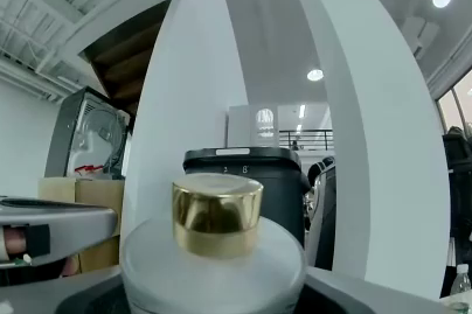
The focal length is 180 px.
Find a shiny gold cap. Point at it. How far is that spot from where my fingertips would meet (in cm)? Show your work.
Where the fingertips would meet: pixel (203, 264), depth ≈ 10.7 cm
Shiny gold cap: pixel (216, 207), depth ≈ 6.6 cm
Ahead = object depth - fingertip depth = 6.6 - 10.7 = -4.1 cm
Right of the fingertips ≈ 0.8 cm
Down from the fingertips ≈ -4.3 cm
Distance = √(ahead² + right² + down²) = √((-4.1)² + 0.8² + (-4.3)²) = 6.0 cm
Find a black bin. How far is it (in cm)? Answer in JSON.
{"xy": [276, 167], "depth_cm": 66.0}
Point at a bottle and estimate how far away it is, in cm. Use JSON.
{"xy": [213, 279], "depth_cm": 6.4}
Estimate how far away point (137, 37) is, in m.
1.407
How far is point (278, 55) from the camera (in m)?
3.899
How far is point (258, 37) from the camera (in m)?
3.580
